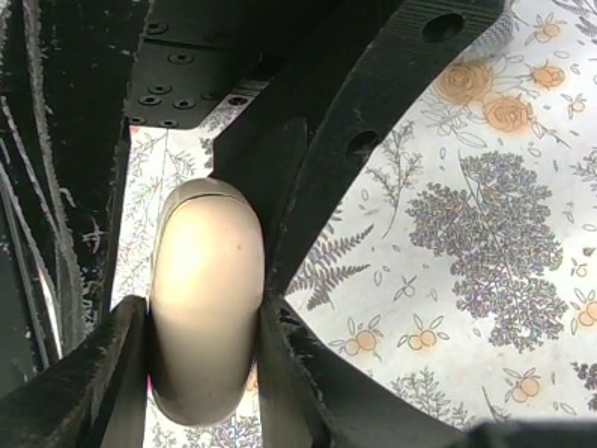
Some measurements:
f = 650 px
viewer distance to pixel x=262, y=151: 6.4 inches
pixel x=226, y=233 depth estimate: 5.1 inches
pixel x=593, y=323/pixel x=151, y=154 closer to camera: Pixel x=593, y=323
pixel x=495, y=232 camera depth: 17.0 inches
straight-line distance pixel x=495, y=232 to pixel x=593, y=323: 3.0 inches
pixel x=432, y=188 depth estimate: 17.7 inches
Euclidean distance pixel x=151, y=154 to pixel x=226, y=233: 14.8 inches
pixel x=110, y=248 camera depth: 5.5 inches
